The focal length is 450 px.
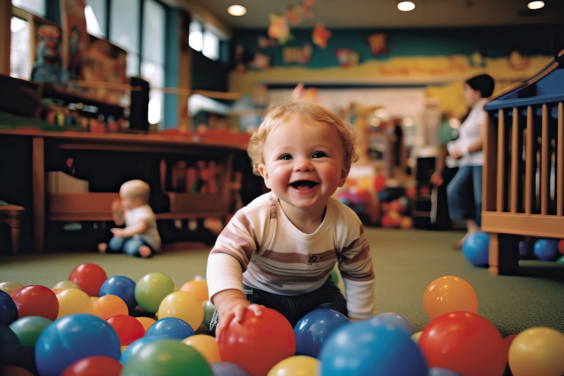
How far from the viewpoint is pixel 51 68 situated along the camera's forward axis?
338cm

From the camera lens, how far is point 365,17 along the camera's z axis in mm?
6343

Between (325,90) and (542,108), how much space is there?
17.5 ft

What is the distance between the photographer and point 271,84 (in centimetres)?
705

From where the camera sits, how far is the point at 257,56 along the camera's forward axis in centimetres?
705

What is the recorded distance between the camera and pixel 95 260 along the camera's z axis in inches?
89.0

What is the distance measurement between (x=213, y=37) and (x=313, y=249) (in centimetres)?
652

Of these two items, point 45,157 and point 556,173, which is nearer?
point 556,173

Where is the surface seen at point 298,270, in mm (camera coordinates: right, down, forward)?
(37, 184, 1007)

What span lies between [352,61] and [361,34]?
423 mm

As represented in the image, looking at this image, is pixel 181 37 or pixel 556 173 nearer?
pixel 556 173

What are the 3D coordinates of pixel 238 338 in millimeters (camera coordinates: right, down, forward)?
(-73, 249, 744)

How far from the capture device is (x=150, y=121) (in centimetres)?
563

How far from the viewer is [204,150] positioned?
9.80ft

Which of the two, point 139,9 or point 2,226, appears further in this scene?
point 139,9

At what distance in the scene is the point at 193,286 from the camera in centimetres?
133

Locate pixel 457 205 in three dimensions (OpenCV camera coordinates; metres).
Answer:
(1.07, 0.11, 2.75)

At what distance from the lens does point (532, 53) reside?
628 centimetres

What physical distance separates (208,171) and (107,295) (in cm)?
182

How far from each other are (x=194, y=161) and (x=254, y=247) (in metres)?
2.10

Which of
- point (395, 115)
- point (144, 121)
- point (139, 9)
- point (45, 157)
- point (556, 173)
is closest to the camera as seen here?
point (556, 173)

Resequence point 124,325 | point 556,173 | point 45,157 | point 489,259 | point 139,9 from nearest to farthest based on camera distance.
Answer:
point 124,325, point 556,173, point 489,259, point 45,157, point 139,9

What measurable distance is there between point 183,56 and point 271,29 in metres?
1.43
